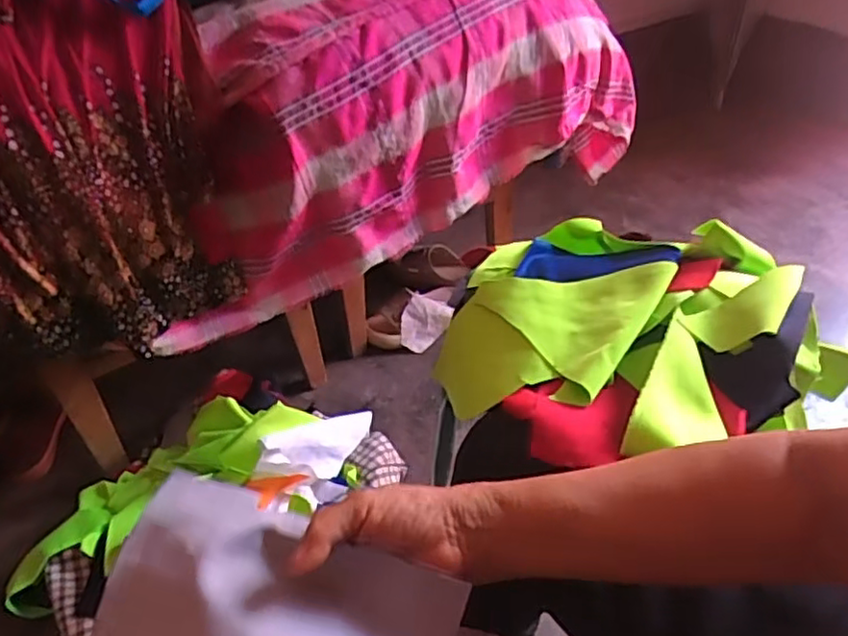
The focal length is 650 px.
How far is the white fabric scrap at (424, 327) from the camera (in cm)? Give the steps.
Edges: (435, 298), (409, 350)
Real size ≈ 11.5 cm
Size in the image = sqrt((435 - 409)^2 + (350 - 298)^2) = 58 px
Distance = focal length * real size / size in the image = 650 * 11.5 / 58 = 128.9 cm
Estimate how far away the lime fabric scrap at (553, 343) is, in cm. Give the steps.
Edges: (457, 415), (670, 265)
Real size ≈ 23.2 cm
Size in the image = sqrt((670 - 457)^2 + (415 - 265)^2) = 261 px
Distance = focal length * real size / size in the image = 650 * 23.2 / 261 = 57.8 cm
